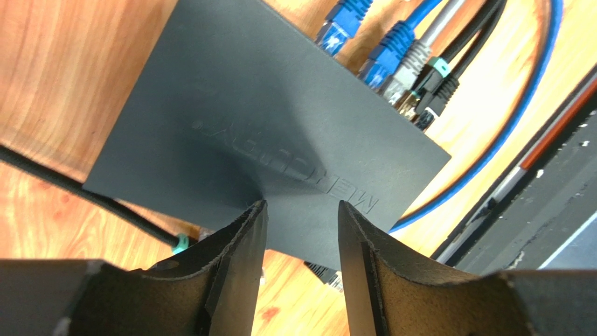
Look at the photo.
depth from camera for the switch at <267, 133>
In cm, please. 13.4 centimeters
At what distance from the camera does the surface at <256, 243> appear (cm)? 11.7 centimeters
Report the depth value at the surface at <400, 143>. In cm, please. 15.9 centimeters
